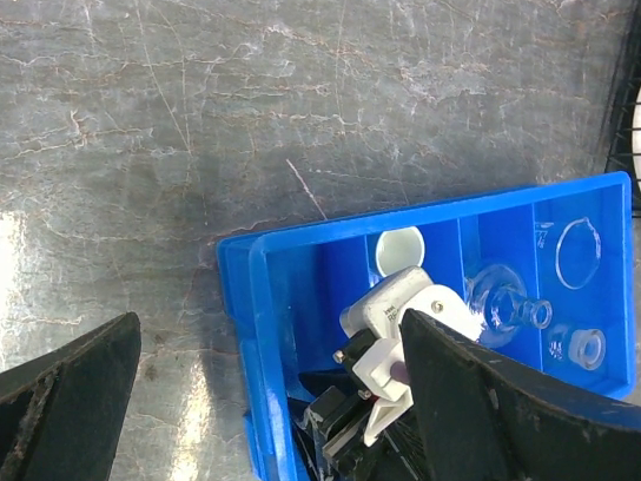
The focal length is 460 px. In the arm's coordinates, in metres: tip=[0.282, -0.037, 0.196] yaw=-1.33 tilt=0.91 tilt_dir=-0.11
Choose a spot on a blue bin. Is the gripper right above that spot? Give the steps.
Blue bin: pixel (288, 279)
Where the gripper would land: (165, 280)
Offset right in the image ≈ 0.093 m
Offset up in the image ≈ -0.002 m
Image right, in the arm's axes = (cos(yaw), sin(yaw)) = (cos(-1.33), sin(-1.33)) = (0.238, -0.971)
Image up, in the arm's axes = (-sin(yaw), cos(yaw)) = (0.971, 0.238)
Move = offset right × image right + offset up × image up = 0.093 × (0.238, -0.971) + (-0.002) × (0.971, 0.238) = (0.020, -0.091) m
Goal = tip + move = (0.282, -0.037) + (0.020, -0.091) = (0.302, -0.128) m
Length of the move = √(0.020² + (-0.091)²) = 0.093 m
Lined up (within 0.02 m)? 0.093 ≥ 0.02, so no
